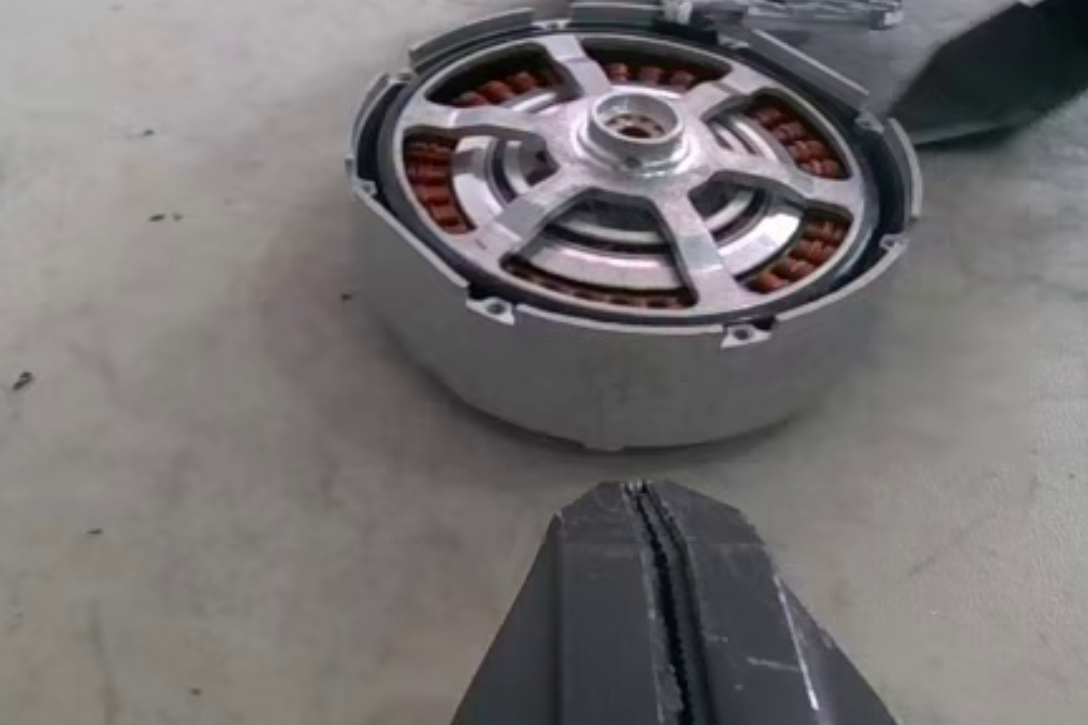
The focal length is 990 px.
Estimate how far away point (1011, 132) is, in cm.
20.6
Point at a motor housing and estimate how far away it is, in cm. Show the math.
Pixel: (628, 237)
Edge pixels: (363, 227), (907, 227)
Apparent size = 907 - 363 = 544 px
Physical size ≈ 8.7 cm
Depth = focal length · physical size / apparent size = 990 · 8.7 / 544 = 15.8 cm
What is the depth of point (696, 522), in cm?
8.0
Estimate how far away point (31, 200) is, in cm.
17.7
